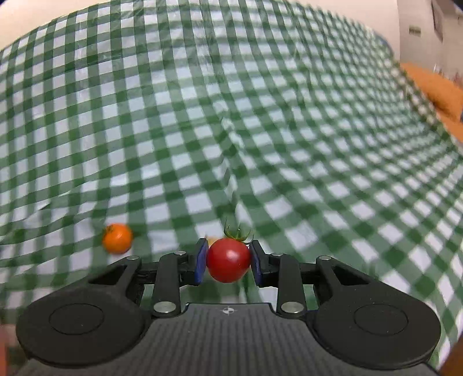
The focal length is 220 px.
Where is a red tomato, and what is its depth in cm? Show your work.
Location: (228, 259)
Opposite edges: (228, 237), (228, 283)
Size in pixels = 283 - 237 = 46 px
True size ≈ 2.8 cm
Distance = focal length × true size / size in pixels = 220 × 2.8 / 46 = 13.4 cm
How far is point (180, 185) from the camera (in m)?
0.344
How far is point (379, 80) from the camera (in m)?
0.604
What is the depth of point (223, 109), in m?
0.455
